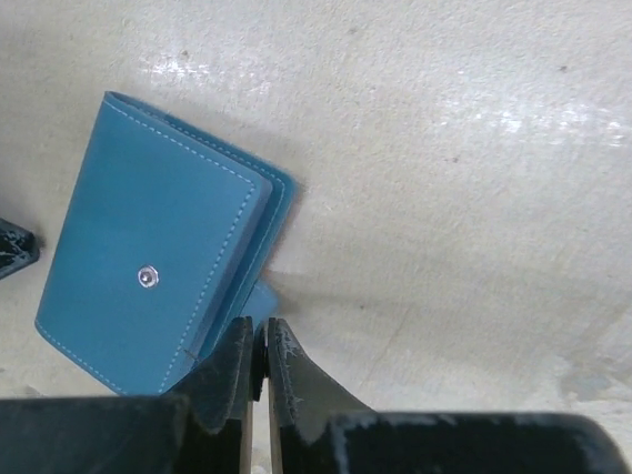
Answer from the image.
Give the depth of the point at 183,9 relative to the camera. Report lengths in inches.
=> around 6.8 inches
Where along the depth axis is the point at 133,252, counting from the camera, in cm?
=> around 17.2 centimeters
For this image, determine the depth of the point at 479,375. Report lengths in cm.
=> around 18.7 centimeters
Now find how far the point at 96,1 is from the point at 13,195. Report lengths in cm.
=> around 8.9 centimeters
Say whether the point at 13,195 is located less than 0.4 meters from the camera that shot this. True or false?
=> true
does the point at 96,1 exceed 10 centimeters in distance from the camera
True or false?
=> true
